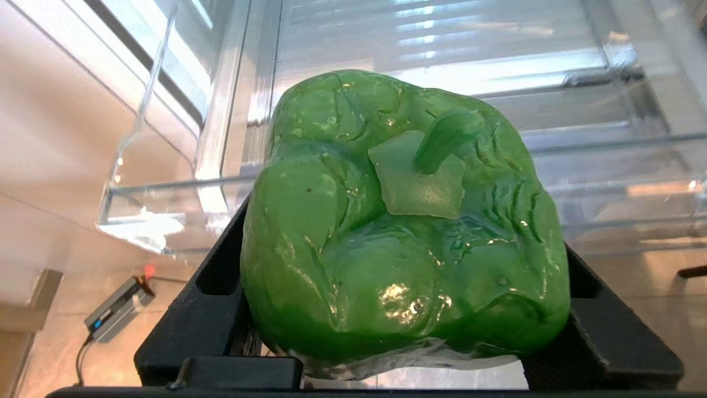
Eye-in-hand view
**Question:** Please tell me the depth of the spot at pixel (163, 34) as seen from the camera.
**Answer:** 36.1 centimeters

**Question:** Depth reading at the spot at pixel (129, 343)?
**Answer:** 128.5 centimeters

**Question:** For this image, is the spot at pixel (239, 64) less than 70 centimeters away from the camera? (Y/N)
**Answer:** Y

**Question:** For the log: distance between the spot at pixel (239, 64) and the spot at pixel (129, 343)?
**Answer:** 133.8 centimeters

